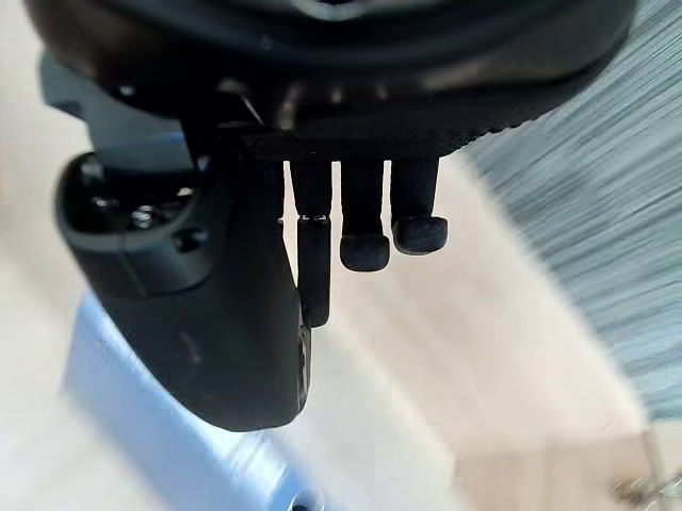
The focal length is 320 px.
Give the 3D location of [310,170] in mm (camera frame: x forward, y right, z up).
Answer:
(130, -14, 36)

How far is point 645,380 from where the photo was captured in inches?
20.91

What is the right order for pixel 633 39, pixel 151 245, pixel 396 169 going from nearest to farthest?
pixel 151 245 → pixel 396 169 → pixel 633 39

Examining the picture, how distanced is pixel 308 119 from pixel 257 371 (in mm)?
48

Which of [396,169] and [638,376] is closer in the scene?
[396,169]

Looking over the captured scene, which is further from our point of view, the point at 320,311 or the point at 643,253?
the point at 643,253

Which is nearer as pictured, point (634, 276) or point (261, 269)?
point (261, 269)

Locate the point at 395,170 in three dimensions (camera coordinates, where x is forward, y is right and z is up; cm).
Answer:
(12.3, 1.9, 3.4)

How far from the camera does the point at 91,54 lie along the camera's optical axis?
3.7cm

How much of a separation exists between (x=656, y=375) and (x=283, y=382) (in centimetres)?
71.1

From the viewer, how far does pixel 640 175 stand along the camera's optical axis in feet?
1.437

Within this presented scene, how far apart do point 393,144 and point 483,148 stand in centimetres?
48.2

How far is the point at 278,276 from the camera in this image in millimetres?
64

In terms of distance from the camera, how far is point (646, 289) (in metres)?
0.489

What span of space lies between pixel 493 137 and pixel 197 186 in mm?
548

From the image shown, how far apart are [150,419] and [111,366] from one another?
49mm

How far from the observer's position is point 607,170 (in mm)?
454

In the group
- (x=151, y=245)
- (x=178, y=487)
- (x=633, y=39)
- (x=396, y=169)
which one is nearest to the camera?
(x=151, y=245)

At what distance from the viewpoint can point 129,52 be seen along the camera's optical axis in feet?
0.121

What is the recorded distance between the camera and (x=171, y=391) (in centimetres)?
6.1

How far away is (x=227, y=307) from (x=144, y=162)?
0.93 inches

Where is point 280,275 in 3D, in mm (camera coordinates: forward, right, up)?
(66, -13, -3)

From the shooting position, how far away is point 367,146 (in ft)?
0.312
